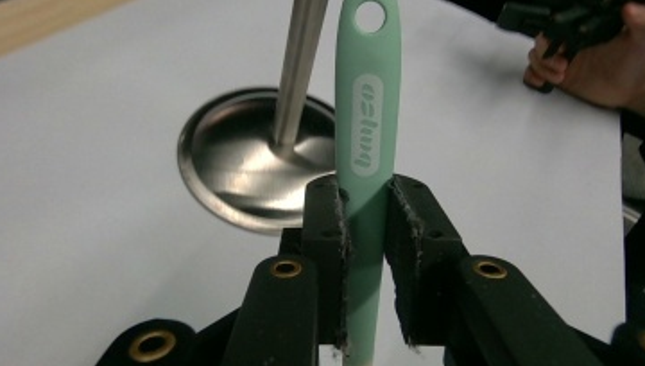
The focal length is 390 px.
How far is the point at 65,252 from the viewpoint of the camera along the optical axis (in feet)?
0.747

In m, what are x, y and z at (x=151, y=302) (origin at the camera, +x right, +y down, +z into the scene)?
(-0.096, 0.067, 0.220)

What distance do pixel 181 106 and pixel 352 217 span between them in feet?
0.851

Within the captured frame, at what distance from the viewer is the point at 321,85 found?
371 millimetres

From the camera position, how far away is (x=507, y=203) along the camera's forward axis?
1.066 feet

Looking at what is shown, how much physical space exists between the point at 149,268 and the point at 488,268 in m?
0.211

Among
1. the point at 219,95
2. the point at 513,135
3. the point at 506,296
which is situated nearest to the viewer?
the point at 506,296

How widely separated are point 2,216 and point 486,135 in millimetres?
384

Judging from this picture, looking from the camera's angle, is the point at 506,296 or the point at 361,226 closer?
the point at 506,296

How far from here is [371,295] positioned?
11.0 cm

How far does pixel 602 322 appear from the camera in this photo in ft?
0.901

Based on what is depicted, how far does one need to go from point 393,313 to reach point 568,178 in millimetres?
237

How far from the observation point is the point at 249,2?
1.426 feet

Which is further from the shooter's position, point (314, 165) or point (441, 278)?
point (314, 165)

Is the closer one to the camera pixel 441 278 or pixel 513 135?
pixel 441 278

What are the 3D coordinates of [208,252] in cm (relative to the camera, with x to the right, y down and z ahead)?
(-7.1, 4.3, 24.5)

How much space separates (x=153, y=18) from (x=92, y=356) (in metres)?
0.313

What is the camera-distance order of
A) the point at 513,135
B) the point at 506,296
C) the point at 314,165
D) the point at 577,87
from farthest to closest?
the point at 577,87
the point at 513,135
the point at 314,165
the point at 506,296

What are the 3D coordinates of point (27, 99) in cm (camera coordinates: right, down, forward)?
(-21.9, -6.2, 29.1)

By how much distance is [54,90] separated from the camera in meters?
0.302

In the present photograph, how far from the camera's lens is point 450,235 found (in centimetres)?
7.6

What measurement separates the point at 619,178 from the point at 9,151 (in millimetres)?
516

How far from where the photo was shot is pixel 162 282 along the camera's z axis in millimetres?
228
